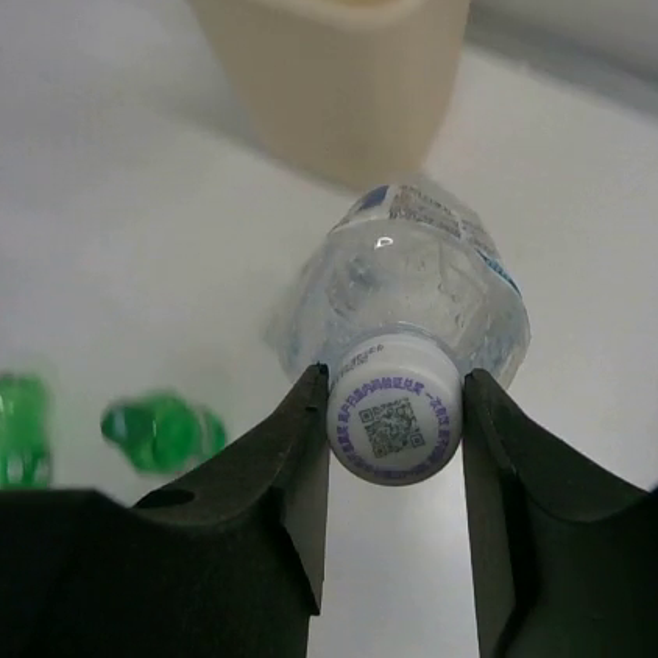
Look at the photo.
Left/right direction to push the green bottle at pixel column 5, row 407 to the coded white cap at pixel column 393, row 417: right.
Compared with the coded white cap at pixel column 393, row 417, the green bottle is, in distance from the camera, farther.
